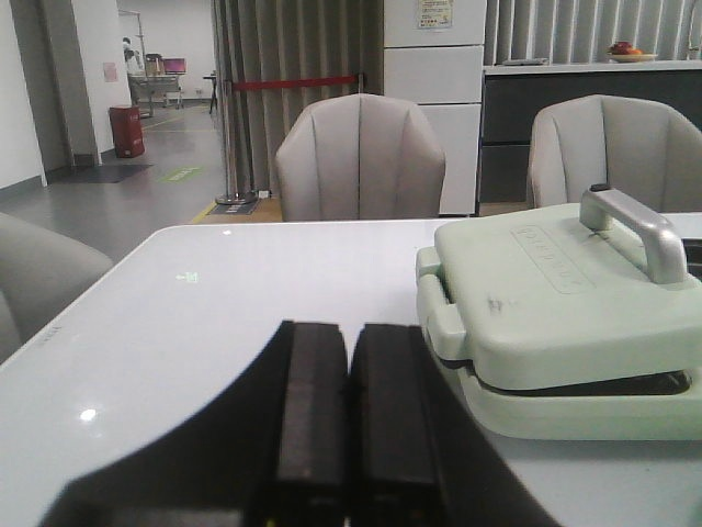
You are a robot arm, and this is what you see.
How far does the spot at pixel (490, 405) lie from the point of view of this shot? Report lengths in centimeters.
The camera is 35.5 cm from the spot at pixel (490, 405).
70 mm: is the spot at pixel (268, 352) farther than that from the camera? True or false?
True
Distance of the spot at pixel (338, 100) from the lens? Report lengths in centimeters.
Around 165.7 cm.
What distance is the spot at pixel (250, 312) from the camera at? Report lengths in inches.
The camera is 24.5 in from the spot at pixel (250, 312).
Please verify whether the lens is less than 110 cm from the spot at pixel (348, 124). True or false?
False
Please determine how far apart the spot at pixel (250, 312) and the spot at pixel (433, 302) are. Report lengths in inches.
Around 10.1 in.
